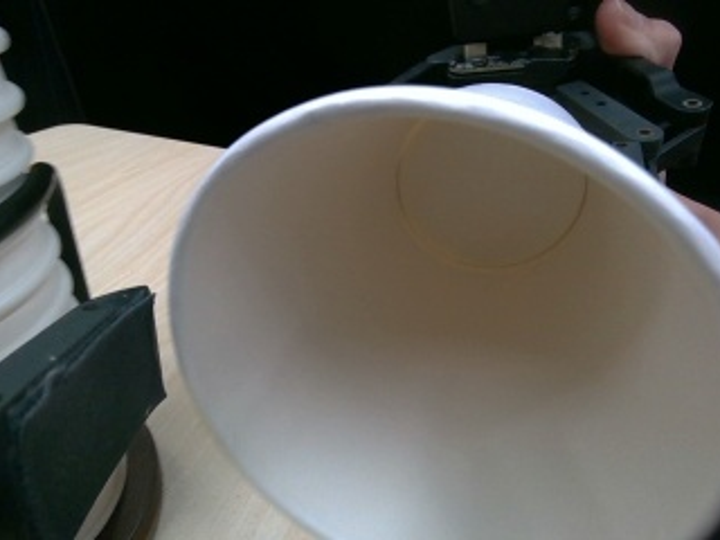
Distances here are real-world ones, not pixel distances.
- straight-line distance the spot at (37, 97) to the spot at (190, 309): 116.8 cm.
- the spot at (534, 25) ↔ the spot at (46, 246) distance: 18.1 cm.
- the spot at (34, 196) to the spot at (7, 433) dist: 7.5 cm.
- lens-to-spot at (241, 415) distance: 7.4 cm.
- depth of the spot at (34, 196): 11.6 cm.
